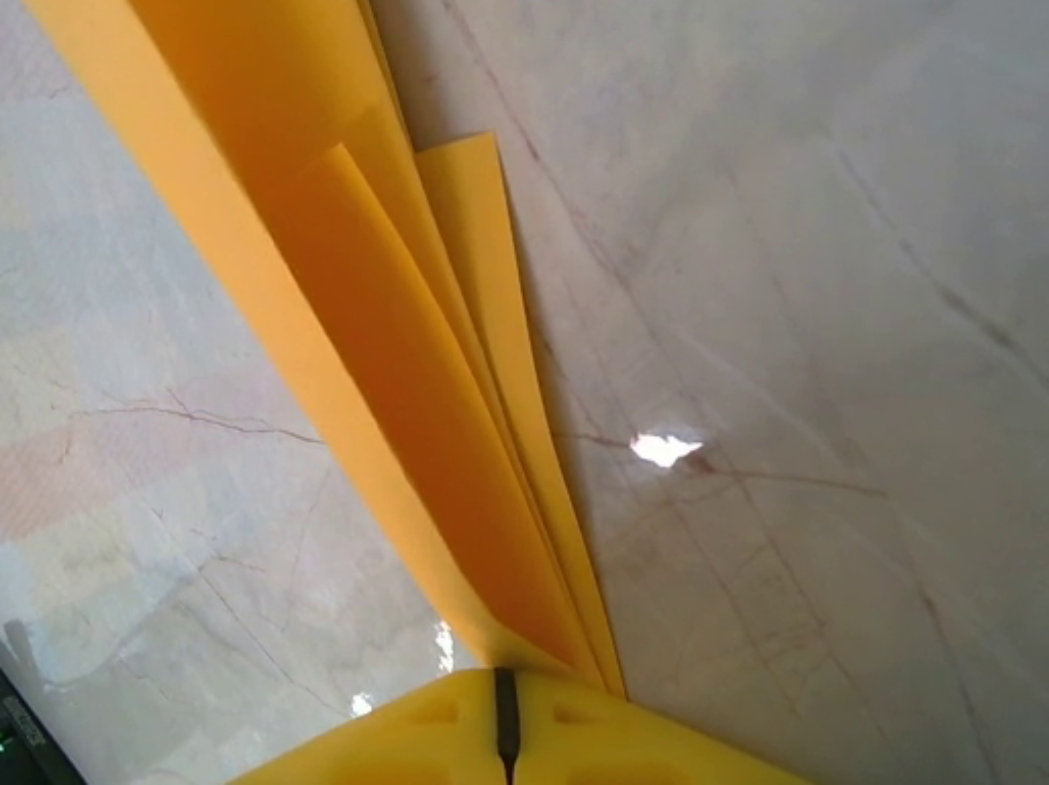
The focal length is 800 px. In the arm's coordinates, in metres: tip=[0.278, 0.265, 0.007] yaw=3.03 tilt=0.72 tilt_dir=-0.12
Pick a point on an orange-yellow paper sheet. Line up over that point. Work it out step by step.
Orange-yellow paper sheet: pixel (221, 41)
Spot straight below the gripper: (527, 702)
Gap right in the picture ~ -0.025 m
Gap up in the picture ~ 0.072 m
Picture right, in the arm's axes = (cos(yaw), sin(yaw)) = (cos(3.03), sin(3.03)) = (-0.994, 0.111)
Picture up, in the arm's axes = (-sin(yaw), cos(yaw)) = (-0.111, -0.994)
Move = gap right * picture right + gap up * picture up = -0.025 * (-0.994, 0.111) + 0.072 * (-0.111, -0.994) = (0.017, -0.074) m
New position = tip + move = (0.278, 0.265) + (0.017, -0.074) = (0.295, 0.191) m
Length of the move = sqrt(0.017**2 + (-0.074)**2) = 0.076 m
Lined up to begin with (within 0.02 m)? 0.076 >= 0.02, so no
